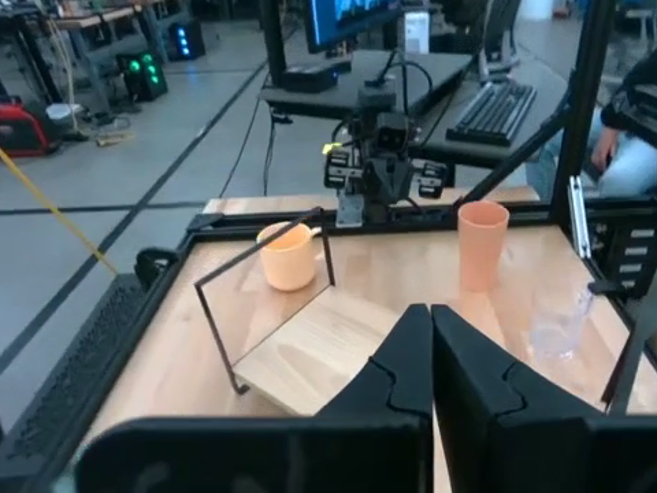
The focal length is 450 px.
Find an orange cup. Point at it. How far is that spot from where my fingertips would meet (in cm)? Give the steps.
Where the fingertips would meet: pixel (430, 328), depth ≈ 11.0 cm
Orange cup: pixel (485, 217), depth ≈ 69.7 cm
Ahead = object depth - fingertip depth = 69.7 - 11.0 = 58.7 cm
Right of the fingertips ≈ 14.0 cm
Down from the fingertips ≈ -7.2 cm
Distance = sqrt(ahead^2 + right^2 + down^2) = sqrt(58.7^2 + 14.0^2 + (-7.2)^2) = 60.8 cm
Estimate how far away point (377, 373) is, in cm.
7.0
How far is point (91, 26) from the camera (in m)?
4.154
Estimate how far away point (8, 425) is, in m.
1.491
